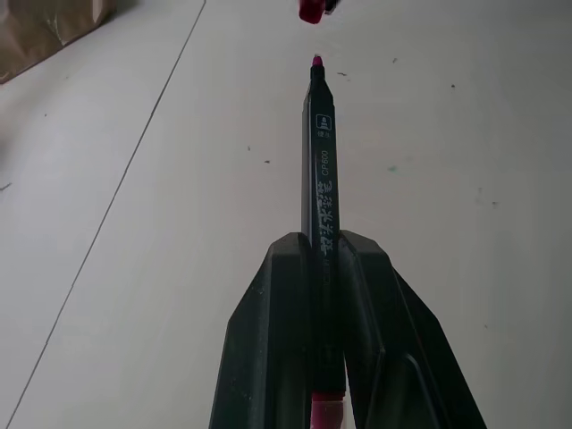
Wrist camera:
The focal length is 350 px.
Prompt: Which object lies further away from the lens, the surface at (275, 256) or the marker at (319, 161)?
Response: The marker at (319, 161)

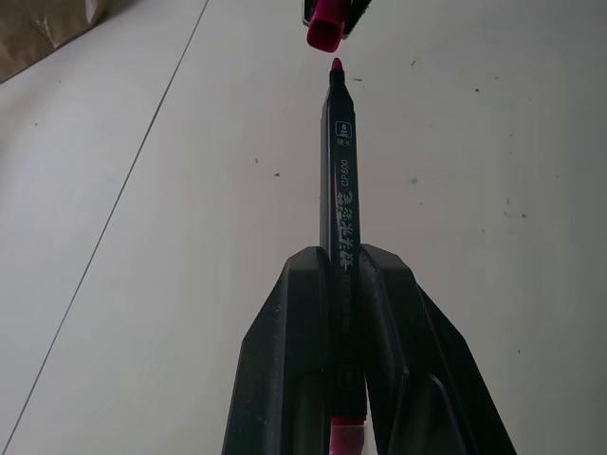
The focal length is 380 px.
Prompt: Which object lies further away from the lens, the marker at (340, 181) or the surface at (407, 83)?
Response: The surface at (407, 83)

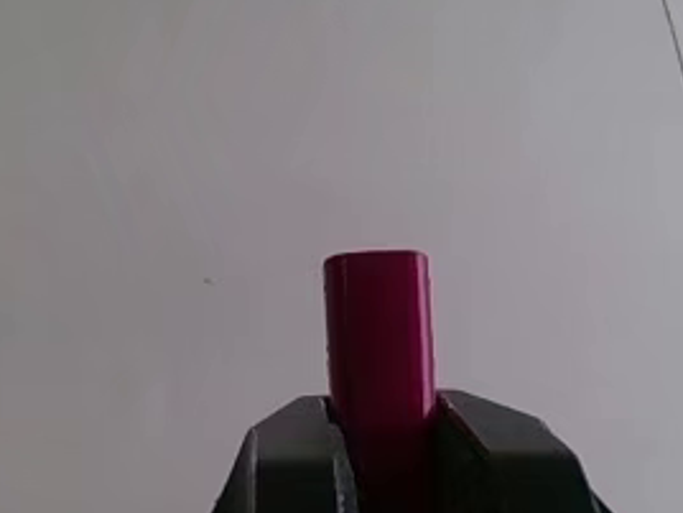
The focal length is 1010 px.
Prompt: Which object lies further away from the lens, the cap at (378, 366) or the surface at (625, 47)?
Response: The surface at (625, 47)

